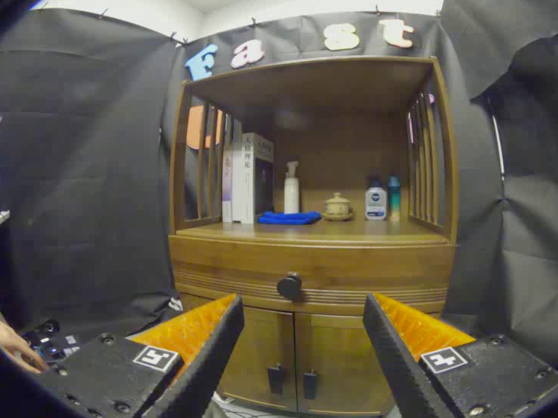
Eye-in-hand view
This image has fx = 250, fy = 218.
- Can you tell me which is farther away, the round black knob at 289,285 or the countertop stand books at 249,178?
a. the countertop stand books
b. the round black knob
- a.
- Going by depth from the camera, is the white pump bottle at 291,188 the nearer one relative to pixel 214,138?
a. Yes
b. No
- b.
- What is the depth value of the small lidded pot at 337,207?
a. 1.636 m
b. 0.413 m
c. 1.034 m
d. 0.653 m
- d.
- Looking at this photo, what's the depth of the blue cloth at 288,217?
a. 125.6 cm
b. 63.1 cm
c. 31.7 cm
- b.
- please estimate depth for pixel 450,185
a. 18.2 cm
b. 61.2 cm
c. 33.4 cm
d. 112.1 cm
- c.
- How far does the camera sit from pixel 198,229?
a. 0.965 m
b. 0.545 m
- b.
